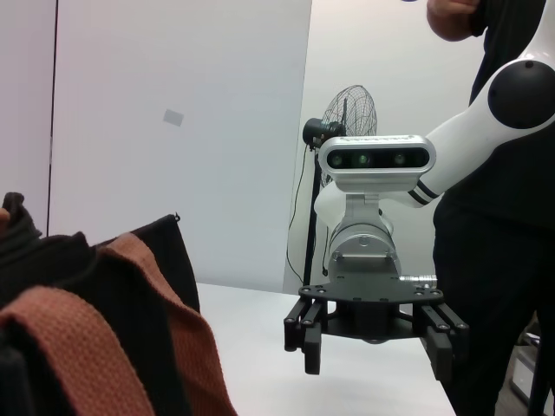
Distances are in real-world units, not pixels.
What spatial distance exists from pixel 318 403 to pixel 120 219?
0.498 meters

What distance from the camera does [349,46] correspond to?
2.281 meters

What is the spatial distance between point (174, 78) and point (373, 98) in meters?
1.621

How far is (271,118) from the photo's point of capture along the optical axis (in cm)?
82.0

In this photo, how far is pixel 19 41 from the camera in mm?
752

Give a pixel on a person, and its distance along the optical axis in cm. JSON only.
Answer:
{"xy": [494, 261], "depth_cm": 82.6}

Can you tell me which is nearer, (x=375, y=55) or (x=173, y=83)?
(x=173, y=83)

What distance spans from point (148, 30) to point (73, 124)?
0.630 ft

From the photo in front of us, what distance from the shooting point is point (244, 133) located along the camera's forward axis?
32.53 inches

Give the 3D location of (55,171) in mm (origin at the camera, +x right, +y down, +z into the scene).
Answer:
(-352, -64, 865)

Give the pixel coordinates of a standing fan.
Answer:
(342, 121)

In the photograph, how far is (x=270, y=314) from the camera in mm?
737

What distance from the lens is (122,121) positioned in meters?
0.843

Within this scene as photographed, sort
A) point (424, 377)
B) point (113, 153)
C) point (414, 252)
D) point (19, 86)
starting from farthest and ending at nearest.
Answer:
point (414, 252)
point (113, 153)
point (19, 86)
point (424, 377)

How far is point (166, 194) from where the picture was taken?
852mm

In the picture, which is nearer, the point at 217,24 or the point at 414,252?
the point at 217,24

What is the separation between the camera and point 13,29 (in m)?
0.736

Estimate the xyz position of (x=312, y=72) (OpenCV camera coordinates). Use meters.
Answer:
(0.179, -0.607, 2.319)

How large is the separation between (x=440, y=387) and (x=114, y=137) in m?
0.600
